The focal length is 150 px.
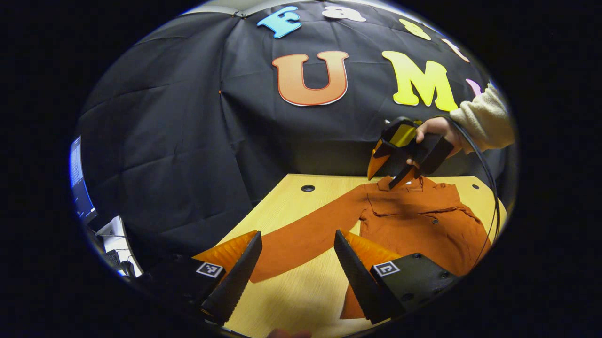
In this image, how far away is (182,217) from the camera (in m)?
0.499

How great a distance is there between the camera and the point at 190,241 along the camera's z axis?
519 mm

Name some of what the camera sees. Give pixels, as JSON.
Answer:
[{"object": "table", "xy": [291, 301]}]

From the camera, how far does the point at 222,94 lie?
516mm

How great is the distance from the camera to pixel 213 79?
0.452 meters

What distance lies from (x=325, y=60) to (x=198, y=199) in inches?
33.37

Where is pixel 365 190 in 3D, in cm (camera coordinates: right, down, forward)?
(23.1, 7.2, 49.4)

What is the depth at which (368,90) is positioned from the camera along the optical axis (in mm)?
422

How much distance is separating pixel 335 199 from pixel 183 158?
23.45 inches

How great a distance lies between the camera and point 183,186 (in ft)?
1.599

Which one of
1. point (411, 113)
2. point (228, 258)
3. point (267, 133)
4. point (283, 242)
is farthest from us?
point (267, 133)

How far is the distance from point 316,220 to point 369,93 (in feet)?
1.661

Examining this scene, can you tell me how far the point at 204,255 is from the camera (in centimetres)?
8.1

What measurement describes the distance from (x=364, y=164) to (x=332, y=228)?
0.361m

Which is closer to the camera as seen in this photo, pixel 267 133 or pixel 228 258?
pixel 228 258

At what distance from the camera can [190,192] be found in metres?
0.520

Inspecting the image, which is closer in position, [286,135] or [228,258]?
[228,258]

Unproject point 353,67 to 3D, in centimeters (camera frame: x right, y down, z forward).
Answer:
(19.6, -44.1, 40.2)
